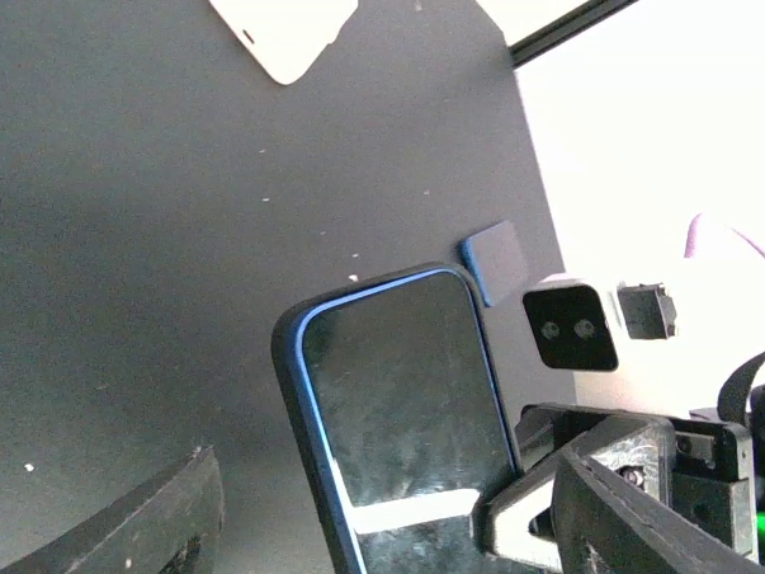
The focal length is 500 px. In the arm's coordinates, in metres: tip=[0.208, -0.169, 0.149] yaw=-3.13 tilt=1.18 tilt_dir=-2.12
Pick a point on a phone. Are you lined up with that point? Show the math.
Phone: at (381, 361)
Spot straight below the gripper: (74, 506)
Offset right in the image: about 0.028 m
Offset up in the image: about 0.038 m
Image right, in the arm's axes = (cos(yaw), sin(yaw)) = (cos(-3.13), sin(-3.13)) = (-1.000, -0.012)
Image up, in the arm's axes = (-sin(yaw), cos(yaw)) = (0.012, -1.000)
Move = offset right * image right + offset up * image up = 0.028 * (-1.000, -0.012) + 0.038 * (0.012, -1.000) = (-0.028, -0.038) m
Target = tip + move = (0.208, -0.169) + (-0.028, -0.038) = (0.180, -0.207) m
Length of the move = sqrt((-0.028)^2 + (-0.038)^2) = 0.047 m
Lined up (within 0.02 m)? 0.047 >= 0.02, so no
